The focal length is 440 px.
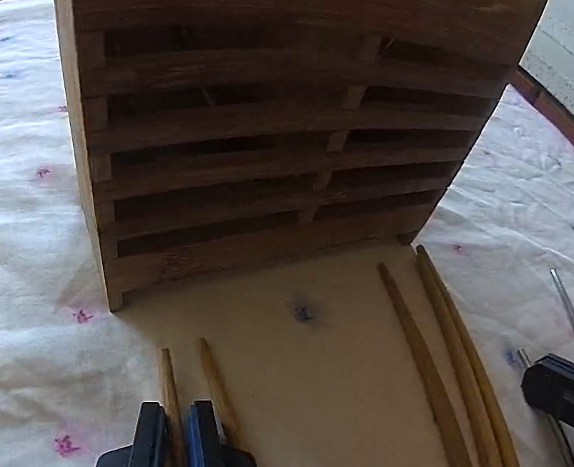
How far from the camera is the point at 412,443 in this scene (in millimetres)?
135

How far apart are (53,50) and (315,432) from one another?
0.900 ft

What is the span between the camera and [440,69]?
12.4 centimetres

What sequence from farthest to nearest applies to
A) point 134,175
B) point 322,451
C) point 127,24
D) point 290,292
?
point 290,292
point 322,451
point 134,175
point 127,24

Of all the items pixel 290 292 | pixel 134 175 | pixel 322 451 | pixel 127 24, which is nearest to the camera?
pixel 127 24

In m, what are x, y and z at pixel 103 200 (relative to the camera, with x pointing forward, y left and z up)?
(0.103, 0.045, 0.009)

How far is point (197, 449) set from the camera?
0.292 feet

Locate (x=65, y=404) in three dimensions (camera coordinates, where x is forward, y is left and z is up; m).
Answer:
(0.110, 0.063, -0.049)

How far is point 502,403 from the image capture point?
6.24 inches

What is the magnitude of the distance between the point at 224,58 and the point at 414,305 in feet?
0.416

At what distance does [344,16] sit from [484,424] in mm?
143

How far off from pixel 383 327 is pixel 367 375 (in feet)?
0.074

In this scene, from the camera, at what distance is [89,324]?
0.426ft

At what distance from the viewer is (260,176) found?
0.406ft

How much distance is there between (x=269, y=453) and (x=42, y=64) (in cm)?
25.5

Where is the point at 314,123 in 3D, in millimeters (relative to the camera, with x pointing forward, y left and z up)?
(118, -8, 30)

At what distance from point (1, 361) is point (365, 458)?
12.1 cm

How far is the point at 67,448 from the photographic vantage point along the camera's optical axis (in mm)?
101

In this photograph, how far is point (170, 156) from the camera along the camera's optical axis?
104 mm

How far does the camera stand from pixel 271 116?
10.9 cm

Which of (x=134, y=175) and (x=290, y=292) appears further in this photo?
(x=290, y=292)

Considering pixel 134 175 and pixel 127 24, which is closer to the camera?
pixel 127 24
